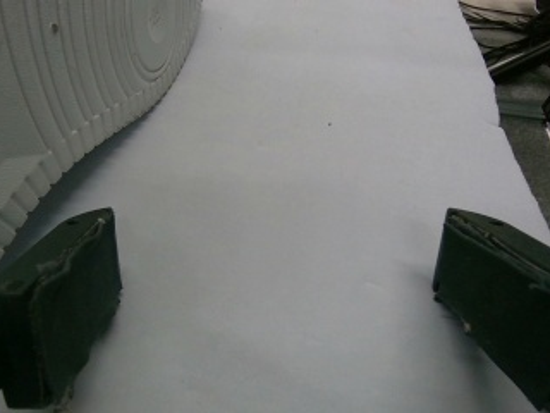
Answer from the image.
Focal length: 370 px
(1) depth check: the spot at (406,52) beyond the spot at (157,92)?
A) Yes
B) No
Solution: A
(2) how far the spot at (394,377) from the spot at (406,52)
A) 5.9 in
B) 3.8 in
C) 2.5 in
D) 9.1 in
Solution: A
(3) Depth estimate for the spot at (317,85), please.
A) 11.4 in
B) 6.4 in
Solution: B
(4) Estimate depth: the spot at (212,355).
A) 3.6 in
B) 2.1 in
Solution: A
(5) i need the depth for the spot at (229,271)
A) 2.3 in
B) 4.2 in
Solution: B
